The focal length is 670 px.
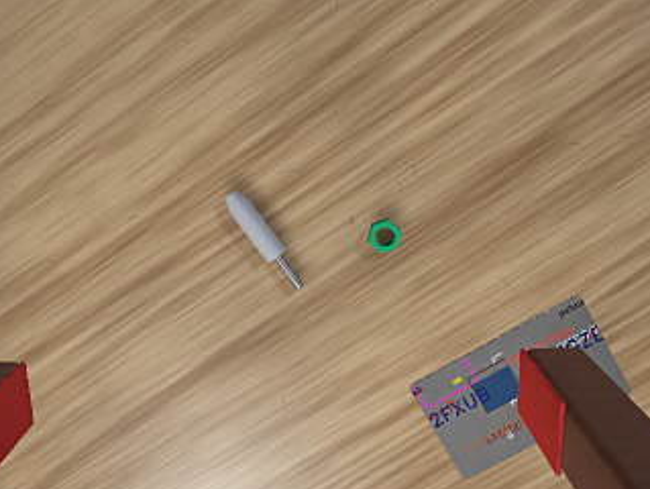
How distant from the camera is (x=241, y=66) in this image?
11.02 inches

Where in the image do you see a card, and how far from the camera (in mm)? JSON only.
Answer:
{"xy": [490, 379], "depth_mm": 306}

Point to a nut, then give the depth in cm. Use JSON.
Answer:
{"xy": [392, 243], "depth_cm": 28.8}

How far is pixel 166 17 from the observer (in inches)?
10.87

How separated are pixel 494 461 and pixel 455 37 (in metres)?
0.191

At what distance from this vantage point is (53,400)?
0.308 metres

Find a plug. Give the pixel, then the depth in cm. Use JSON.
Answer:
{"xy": [259, 235], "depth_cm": 28.4}

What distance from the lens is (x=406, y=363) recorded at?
0.305m

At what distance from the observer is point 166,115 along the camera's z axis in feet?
0.930

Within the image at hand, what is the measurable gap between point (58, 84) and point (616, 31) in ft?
0.767

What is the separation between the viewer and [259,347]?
0.303 metres

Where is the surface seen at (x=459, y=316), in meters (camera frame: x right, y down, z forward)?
(0.060, 0.032, 0.301)

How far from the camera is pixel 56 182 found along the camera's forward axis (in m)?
0.289

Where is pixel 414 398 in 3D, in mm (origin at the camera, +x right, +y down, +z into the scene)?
(41, 70, 308)

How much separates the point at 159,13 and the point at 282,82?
58mm

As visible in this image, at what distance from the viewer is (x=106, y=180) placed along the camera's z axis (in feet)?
0.947
